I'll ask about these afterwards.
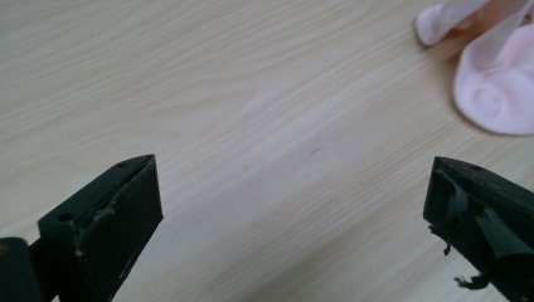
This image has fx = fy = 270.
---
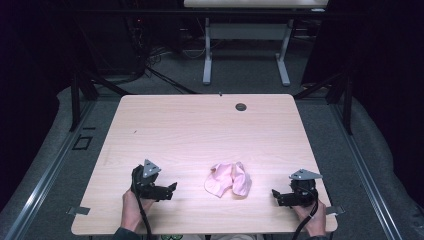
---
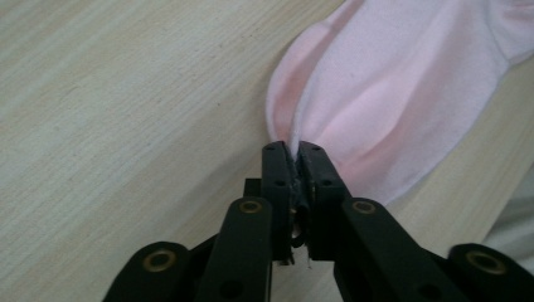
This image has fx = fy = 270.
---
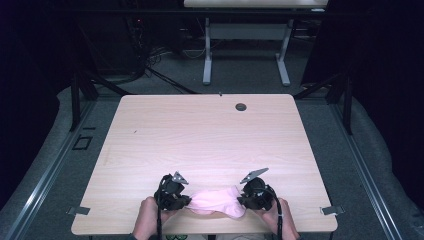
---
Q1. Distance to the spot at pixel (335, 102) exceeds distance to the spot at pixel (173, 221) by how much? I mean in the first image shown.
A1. By about 3.4 centimetres.

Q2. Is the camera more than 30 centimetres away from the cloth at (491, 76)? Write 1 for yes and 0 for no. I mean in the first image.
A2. 0

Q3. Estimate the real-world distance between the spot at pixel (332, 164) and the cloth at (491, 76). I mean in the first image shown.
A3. That's roughly 13.5 centimetres.

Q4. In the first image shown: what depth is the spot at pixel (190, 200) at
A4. Around 14.9 centimetres.

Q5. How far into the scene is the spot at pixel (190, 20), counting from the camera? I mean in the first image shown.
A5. 22.1 centimetres, roughly.

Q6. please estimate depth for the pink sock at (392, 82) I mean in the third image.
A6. 12.0 centimetres.

